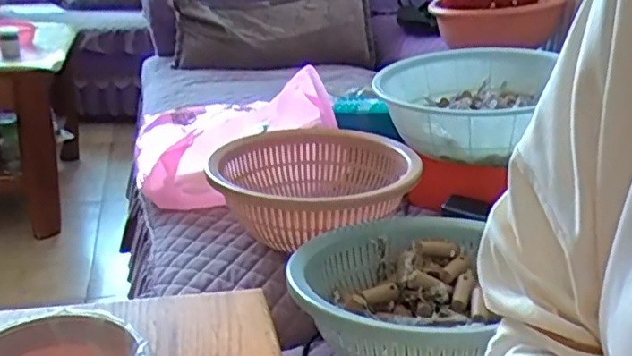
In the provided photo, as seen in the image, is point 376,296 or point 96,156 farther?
point 96,156

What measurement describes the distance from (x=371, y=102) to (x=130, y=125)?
1619 millimetres

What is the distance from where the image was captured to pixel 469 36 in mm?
1471

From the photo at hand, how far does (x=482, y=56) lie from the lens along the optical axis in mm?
1072

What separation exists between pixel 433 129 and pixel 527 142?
0.587 metres

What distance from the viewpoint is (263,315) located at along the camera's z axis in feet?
1.887

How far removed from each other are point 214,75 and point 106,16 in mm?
747

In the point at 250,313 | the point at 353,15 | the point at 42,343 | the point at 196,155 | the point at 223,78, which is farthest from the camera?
the point at 353,15

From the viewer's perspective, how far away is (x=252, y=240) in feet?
2.827

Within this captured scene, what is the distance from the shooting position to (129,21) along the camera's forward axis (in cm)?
217.8

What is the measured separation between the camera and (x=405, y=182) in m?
0.775

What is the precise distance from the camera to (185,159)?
0.966m

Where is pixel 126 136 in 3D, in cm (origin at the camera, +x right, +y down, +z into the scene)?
(-71.6, -15.7, 238.2)

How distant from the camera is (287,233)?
755 mm

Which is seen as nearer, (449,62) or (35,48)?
(449,62)

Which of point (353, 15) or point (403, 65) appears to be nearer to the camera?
point (403, 65)

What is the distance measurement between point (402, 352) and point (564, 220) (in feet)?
0.946

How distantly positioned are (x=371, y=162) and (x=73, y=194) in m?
1.146

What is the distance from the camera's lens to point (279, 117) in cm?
100.0

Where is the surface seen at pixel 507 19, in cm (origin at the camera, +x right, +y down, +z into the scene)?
(45.6, -37.9, 150.3)

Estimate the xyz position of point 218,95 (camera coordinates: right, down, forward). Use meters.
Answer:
(-0.235, -0.200, 1.523)

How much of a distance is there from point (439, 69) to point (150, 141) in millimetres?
531

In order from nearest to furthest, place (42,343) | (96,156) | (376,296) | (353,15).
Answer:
(42,343) < (376,296) < (353,15) < (96,156)
